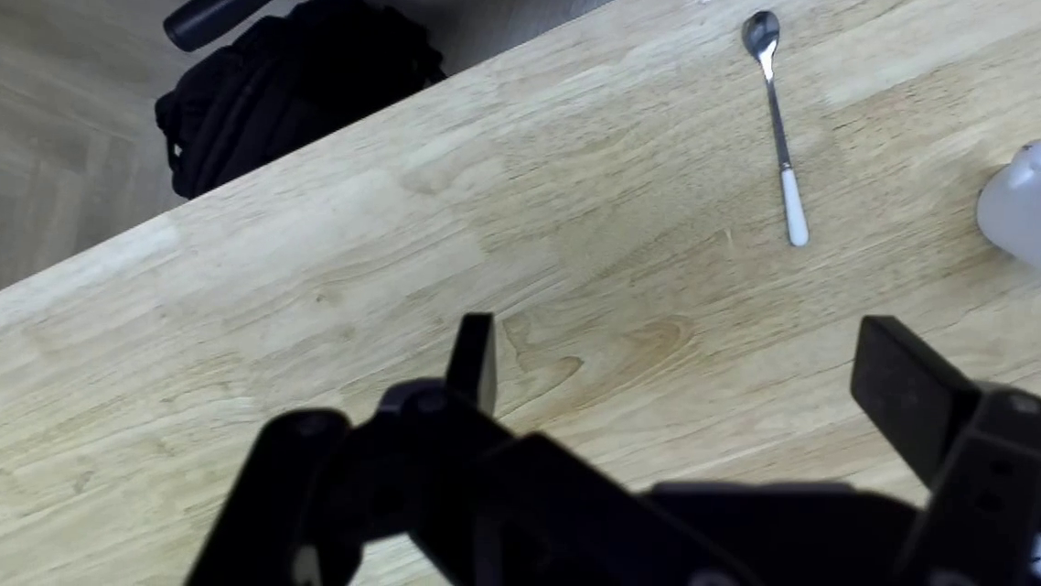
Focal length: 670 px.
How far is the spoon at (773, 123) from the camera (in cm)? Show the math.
Real span ≈ 17.3 cm
Edges: (757, 12), (790, 242)
Apparent span = √((790 − 757)² + (242 − 12)²) = 232 px
Distance from the camera = focal length × real span ÷ apparent span = 670 × 17.3 ÷ 232 = 50.0 cm
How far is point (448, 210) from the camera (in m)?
0.525
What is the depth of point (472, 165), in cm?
51.4
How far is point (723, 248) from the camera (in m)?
0.530
